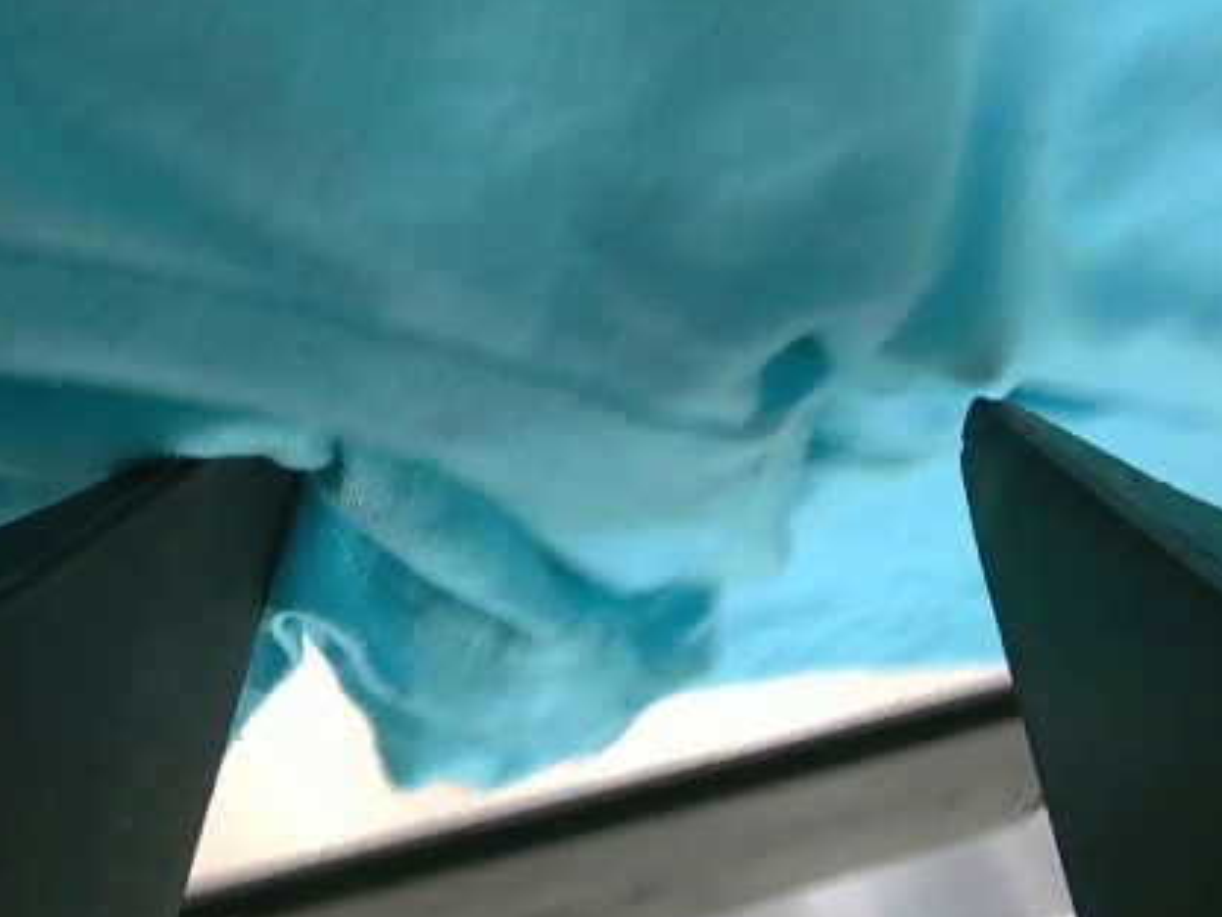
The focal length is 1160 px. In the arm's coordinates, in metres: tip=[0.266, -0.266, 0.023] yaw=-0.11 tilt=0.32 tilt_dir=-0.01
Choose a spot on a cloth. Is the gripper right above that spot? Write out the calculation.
Cloth: pixel (530, 51)
Where the gripper would land: (571, 345)
Error right in the image ≈ -0.002 m
Error up in the image ≈ 0.044 m
Image right, in the arm's axes = (cos(yaw), sin(yaw)) = (cos(-0.11), sin(-0.11)) = (0.994, -0.110)
Image up, in the arm's axes = (-sin(yaw), cos(yaw)) = (0.110, 0.994)
Move = error right × image right + error up × image up = -0.002 × (0.994, -0.110) + 0.044 × (0.110, 0.994) = (0.003, 0.044) m
New position = tip + move = (0.266, -0.266) + (0.003, 0.044) = (0.269, -0.222) m
Length of the move = √(0.003² + 0.044²) = 0.044 m
Lined up (within 0.02 m)? 0.044 ≥ 0.02, so no
